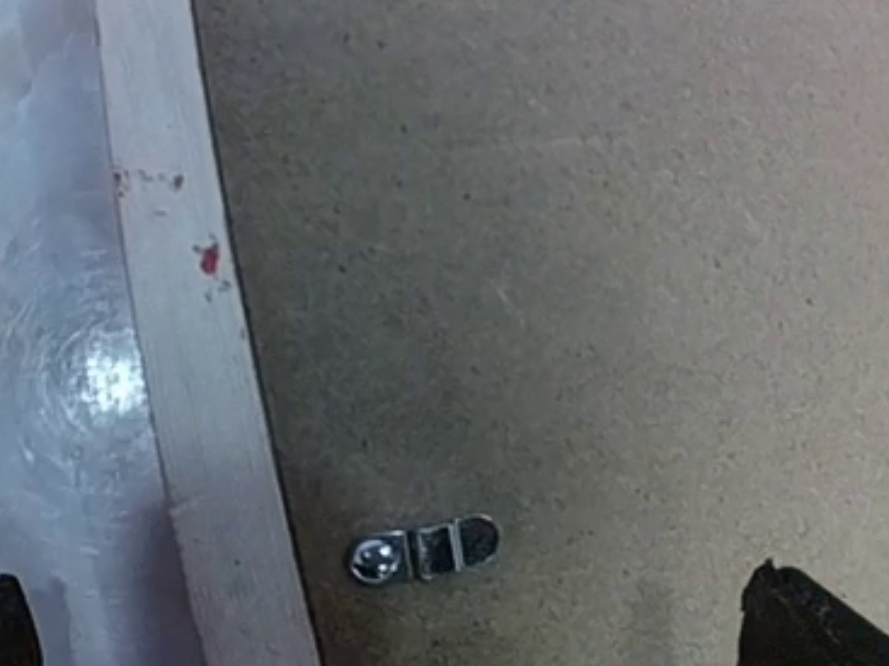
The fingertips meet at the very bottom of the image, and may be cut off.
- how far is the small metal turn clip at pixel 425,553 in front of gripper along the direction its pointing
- roughly 2.7 cm
